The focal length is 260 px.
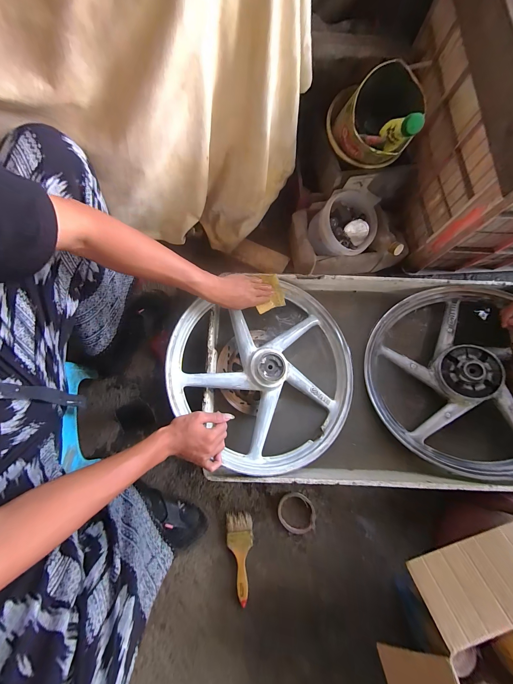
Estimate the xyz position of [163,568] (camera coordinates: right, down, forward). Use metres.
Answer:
(-0.165, 0.401, 0.456)

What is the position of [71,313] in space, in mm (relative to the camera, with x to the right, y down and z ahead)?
(-335, -51, 468)

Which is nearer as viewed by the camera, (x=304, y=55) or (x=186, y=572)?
(x=304, y=55)

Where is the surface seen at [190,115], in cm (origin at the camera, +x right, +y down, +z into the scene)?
(-11.3, -38.8, 44.2)

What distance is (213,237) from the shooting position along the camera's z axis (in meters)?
0.742

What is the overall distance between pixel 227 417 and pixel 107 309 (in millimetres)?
350

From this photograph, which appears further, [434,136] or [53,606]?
[434,136]

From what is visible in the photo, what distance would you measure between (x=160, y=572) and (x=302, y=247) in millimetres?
774

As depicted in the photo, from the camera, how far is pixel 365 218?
0.657m

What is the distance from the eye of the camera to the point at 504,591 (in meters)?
0.445

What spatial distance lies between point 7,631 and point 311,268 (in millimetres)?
768

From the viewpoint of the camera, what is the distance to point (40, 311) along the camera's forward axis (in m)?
0.438

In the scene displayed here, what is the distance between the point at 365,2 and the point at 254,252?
2.099ft

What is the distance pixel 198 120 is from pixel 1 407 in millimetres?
569

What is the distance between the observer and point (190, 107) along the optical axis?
43.2 centimetres

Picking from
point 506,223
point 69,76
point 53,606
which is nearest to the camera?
point 53,606

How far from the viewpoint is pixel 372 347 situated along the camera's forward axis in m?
0.692

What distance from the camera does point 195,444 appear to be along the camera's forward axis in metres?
0.472

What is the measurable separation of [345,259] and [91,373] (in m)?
0.743

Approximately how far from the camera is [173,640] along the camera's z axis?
0.555m

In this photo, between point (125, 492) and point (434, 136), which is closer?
point (125, 492)

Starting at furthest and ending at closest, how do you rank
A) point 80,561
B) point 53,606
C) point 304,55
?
point 304,55
point 80,561
point 53,606

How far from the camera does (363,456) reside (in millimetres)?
631
